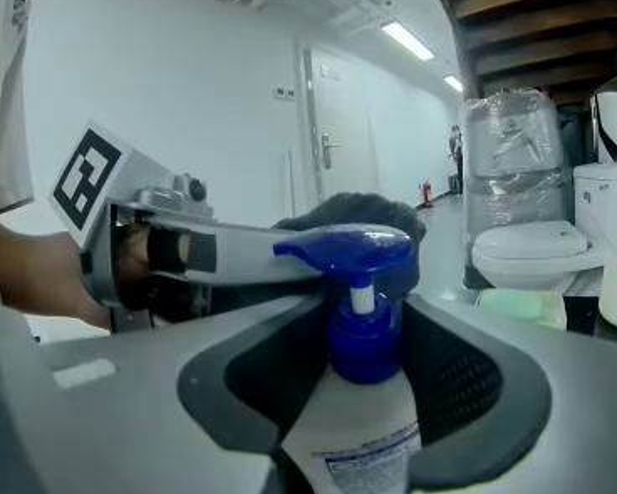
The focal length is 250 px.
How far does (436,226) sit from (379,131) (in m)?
1.31

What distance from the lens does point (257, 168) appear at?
1815mm

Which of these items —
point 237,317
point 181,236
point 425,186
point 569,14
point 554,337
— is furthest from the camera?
point 425,186

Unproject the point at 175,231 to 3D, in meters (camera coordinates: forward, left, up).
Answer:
(0.146, 0.077, 0.006)

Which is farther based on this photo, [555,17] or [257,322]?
[555,17]

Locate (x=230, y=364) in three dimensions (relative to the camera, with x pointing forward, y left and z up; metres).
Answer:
(0.073, 0.022, -0.033)

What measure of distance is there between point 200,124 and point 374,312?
1.77 metres

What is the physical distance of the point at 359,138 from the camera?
2440 millimetres

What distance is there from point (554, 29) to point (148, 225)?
217.9 centimetres

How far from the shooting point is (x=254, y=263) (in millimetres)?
135

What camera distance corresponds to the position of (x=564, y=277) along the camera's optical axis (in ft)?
2.11

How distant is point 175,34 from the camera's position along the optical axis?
1.24m

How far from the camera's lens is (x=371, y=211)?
0.13 metres

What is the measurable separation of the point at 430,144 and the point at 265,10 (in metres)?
3.21

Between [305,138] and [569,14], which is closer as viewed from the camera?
[569,14]

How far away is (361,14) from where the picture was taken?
1711 mm

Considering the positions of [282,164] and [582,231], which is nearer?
[582,231]

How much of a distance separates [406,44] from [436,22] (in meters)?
0.46

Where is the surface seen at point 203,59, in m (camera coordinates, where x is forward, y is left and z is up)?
(1.403, 0.781, 1.187)

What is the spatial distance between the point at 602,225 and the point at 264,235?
103.3 cm

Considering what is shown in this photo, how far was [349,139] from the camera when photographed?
2.33 m

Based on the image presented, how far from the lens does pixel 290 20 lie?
171.0cm

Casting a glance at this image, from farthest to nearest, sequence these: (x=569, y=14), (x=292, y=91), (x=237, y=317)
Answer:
(x=292, y=91) > (x=569, y=14) > (x=237, y=317)
